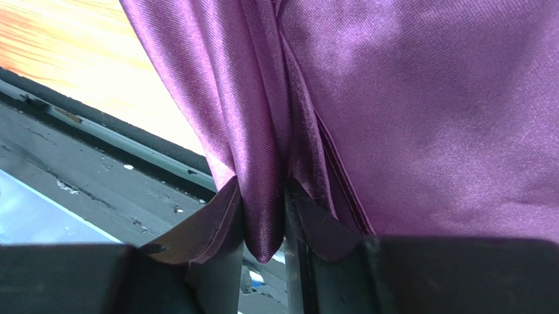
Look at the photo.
I'd like the distance from the camera to pixel (x=289, y=28). (in inches) 4.2 inches or so.
Work out how far pixel (x=368, y=31) is from the camera's viewpoint. (in inches) Around 3.8 inches.
Is pixel (x=307, y=131) less than 9 inches out from the lens? yes
Estimate how far pixel (x=368, y=31) lies from pixel (x=521, y=190) in the physical scene. (in inches) Best guess: 2.6 inches.
Need depth of pixel (x=439, y=166) from the camera. (in inches) Its depth is about 4.3 inches.
what is distance of pixel (x=521, y=190) to the camera
(in inches) 4.1 inches from the camera.
distance camera pixel (x=260, y=2)
(in inches) 4.0 inches or so.
